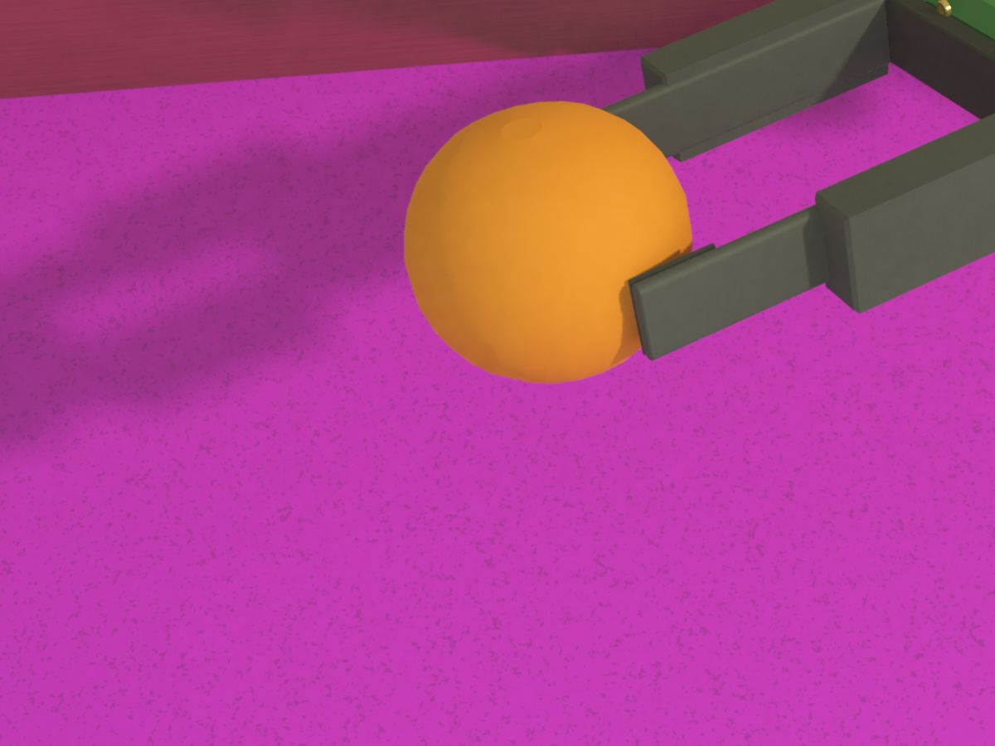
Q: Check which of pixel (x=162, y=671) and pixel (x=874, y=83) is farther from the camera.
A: Pixel (x=874, y=83)
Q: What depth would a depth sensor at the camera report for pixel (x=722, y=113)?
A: 500 mm
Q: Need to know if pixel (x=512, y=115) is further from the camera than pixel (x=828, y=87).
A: No
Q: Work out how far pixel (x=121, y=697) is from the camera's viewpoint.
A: 656 mm
